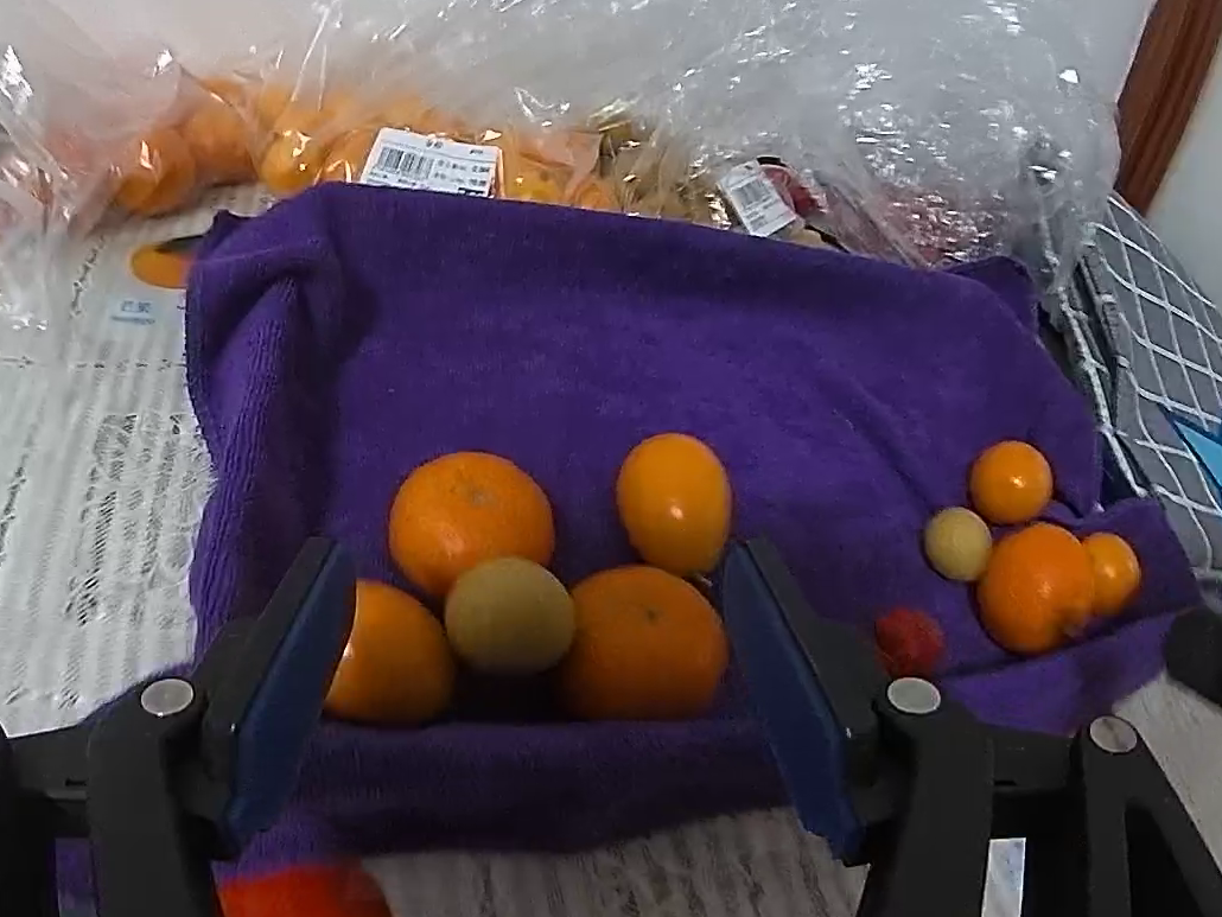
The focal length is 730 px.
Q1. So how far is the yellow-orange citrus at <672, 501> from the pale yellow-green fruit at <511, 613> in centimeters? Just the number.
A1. 6.1

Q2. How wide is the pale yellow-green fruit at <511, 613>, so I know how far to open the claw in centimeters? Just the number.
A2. 2.8

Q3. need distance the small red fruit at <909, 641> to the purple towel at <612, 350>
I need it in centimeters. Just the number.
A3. 15.0

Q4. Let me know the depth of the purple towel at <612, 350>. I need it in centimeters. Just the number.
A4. 27.5

